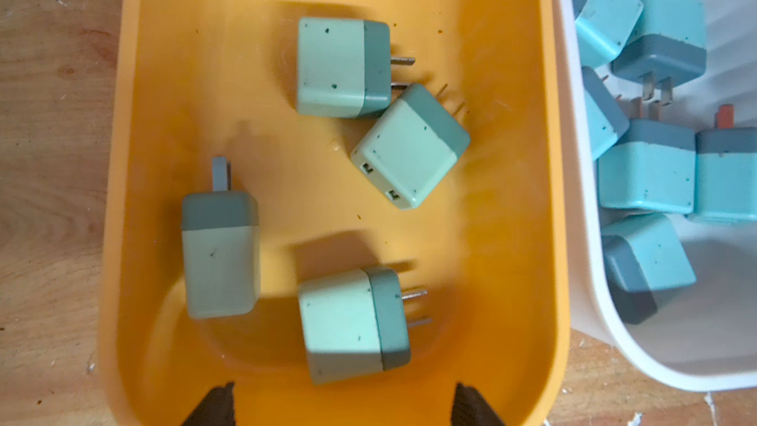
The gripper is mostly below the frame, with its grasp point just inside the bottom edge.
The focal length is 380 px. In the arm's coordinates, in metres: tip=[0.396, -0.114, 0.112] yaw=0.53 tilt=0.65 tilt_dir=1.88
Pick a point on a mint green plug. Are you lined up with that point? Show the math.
Mint green plug: pixel (356, 338)
Going straight down, the gripper lands at: (312, 344)
Gap right in the picture ≈ 0.019 m
Gap up in the picture ≈ 0.001 m
Picture right, in the arm's axes = (cos(yaw), sin(yaw)) = (cos(0.53), sin(0.53)) = (0.863, 0.506)
Picture up, in the arm's axes = (-sin(yaw), cos(yaw)) = (-0.506, 0.863)
Move = gap right × picture right + gap up × picture up = 0.019 × (0.863, 0.506) + 0.001 × (-0.506, 0.863) = (0.016, 0.010) m
Target = tip + move = (0.396, -0.114) + (0.016, 0.010) = (0.412, -0.104) m
Distance to move = √(0.016² + 0.010²) = 0.019 m
Lined up (within 0.02 m)? 0.019 < 0.02, so yes
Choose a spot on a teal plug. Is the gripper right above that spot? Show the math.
Teal plug: pixel (222, 282)
Going straight down, the gripper lands at: (312, 344)
Gap right in the picture ≈ -0.036 m
Gap up in the picture ≈ 0.025 m
Picture right, in the arm's axes = (cos(yaw), sin(yaw)) = (cos(0.53), sin(0.53)) = (0.863, 0.506)
Picture up, in the arm's axes = (-sin(yaw), cos(yaw)) = (-0.506, 0.863)
Move = gap right × picture right + gap up × picture up = -0.036 × (0.863, 0.506) + 0.025 × (-0.506, 0.863) = (-0.044, 0.003) m
Target = tip + move = (0.396, -0.114) + (-0.044, 0.003) = (0.352, -0.111) m
Distance to move = √((-0.044)² + 0.003²) = 0.044 m
Lined up (within 0.02 m)? 0.044 ≥ 0.02, so no
